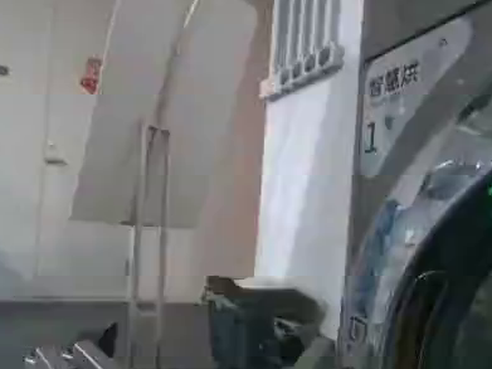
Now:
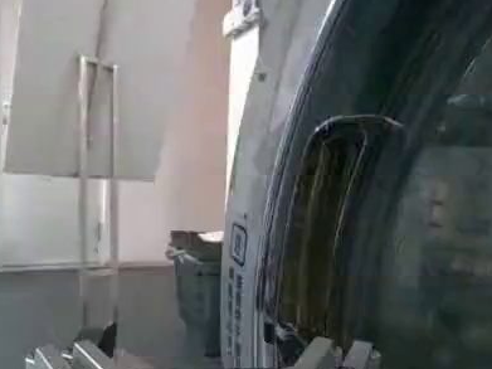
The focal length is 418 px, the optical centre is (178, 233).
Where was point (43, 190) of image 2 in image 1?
[78, 227]
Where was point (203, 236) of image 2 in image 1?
[238, 282]
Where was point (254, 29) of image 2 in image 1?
[293, 93]
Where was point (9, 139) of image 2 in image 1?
[77, 191]
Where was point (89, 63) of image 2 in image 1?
[150, 128]
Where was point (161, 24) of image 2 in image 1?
[212, 95]
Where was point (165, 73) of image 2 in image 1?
[212, 136]
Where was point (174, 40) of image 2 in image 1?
[221, 109]
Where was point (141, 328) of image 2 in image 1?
[175, 365]
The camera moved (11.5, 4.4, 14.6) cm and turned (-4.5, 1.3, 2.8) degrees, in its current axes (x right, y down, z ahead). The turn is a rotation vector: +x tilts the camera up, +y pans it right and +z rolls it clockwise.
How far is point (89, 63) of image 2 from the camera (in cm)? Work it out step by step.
Match in image 1: (150, 128)
Lens distortion: small
Corrected for the turn = (150, 128) rotated by (4.5, -1.3, -2.8) degrees = (134, 94)
Shift in x = 134 - 89 = 45 px
Pixels from centre = 134 - 178 = -44 px
Depth = (focal length × move right - pixels from centre × move ahead) / shift = (418 × 11.5 - (-44) × 14.6) / 45 = (4807 - (-642.4)) / 45 = 5449.4 / 45 = 121.1 cm
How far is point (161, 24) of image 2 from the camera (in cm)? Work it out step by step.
Match in image 1: (212, 95)
Lens distortion: small
Corrected for the turn = (212, 95) rotated by (4.5, -1.3, -2.8) degrees = (196, 56)
Shift in x = 196 - 161 = 35 px
Pixels from centre = 196 - 178 = 18 px
Depth = (focal length × move right - pixels from centre × move ahead) / shift = (418 × 11.5 - 18 × 14.6) / 35 = (4807 - 262.8) / 35 = 4544.2 / 35 = 129.8 cm
